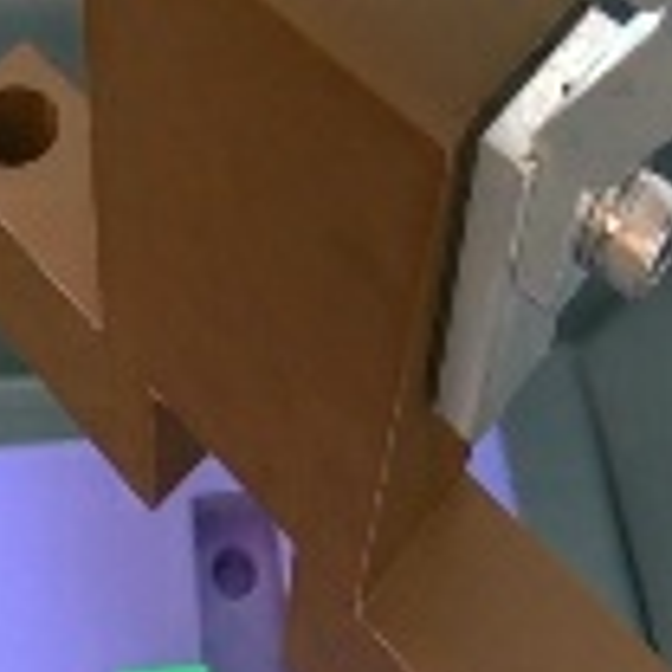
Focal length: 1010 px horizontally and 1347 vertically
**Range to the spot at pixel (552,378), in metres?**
0.519 metres

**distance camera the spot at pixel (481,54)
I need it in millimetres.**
115 millimetres

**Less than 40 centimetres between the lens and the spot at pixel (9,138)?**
yes

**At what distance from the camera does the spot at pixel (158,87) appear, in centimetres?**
13.6 centimetres

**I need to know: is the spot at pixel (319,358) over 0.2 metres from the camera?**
no

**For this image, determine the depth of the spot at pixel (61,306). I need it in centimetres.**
18.4 centimetres

